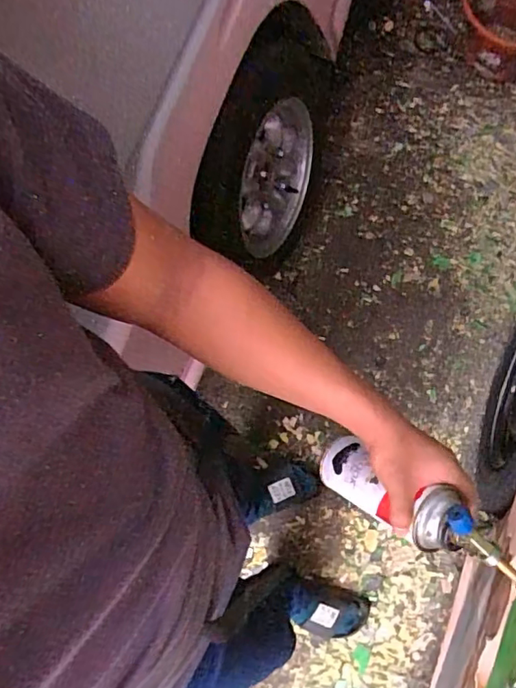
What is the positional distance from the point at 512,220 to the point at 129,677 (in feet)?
4.380

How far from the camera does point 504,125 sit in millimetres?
1342

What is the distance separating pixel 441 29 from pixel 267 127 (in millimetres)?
719

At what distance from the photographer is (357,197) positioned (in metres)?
1.401

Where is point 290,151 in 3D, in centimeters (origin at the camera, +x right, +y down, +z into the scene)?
(9.8, -40.9, 118.2)

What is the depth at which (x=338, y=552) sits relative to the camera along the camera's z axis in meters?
1.223

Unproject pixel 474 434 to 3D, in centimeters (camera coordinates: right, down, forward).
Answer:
(55.1, 22.3, 121.7)

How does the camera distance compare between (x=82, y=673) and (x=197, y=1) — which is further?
(x=197, y=1)

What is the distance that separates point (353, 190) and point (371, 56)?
1.308 ft

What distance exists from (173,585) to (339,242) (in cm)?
115.5

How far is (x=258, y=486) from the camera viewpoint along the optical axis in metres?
1.275

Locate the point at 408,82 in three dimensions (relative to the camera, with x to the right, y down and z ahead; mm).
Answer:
(439, -715, 1439)

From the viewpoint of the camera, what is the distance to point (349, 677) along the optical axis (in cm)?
115.3

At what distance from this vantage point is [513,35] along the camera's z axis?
129.8cm

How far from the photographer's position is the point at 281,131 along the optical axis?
1.133 metres

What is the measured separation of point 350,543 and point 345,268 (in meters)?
0.682

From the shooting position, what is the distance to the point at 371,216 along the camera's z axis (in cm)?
138.6

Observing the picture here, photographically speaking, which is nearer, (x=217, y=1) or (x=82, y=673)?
(x=82, y=673)

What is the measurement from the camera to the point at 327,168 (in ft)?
4.650

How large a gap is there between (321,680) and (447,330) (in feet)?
2.879
